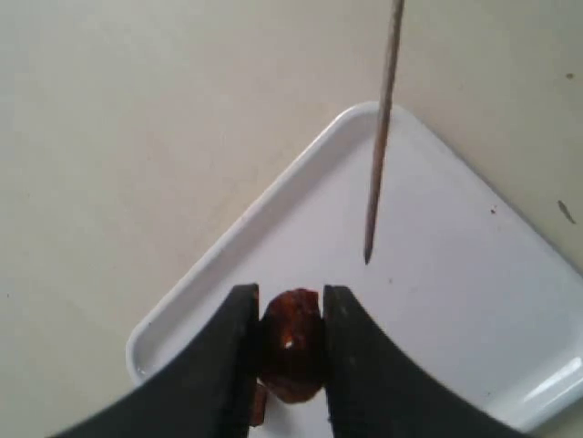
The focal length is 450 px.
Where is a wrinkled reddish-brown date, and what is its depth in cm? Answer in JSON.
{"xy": [292, 371], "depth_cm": 10.9}
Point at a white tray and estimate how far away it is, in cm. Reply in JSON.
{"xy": [466, 287], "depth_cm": 25.0}
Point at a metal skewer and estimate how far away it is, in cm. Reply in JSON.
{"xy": [385, 102], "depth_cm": 25.1}
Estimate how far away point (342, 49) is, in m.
0.260
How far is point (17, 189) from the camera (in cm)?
34.8
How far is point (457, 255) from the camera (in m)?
0.250
